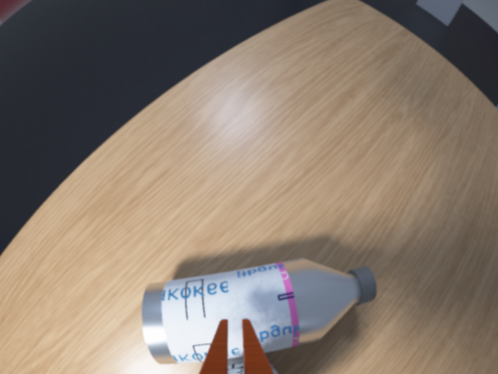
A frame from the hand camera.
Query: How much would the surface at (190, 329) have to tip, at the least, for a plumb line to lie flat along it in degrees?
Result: 84
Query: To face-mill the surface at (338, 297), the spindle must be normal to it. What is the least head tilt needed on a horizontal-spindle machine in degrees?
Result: 59
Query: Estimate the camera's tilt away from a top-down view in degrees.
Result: 22
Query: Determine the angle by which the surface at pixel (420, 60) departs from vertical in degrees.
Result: 90
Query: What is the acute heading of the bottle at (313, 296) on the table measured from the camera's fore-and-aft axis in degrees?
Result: 77
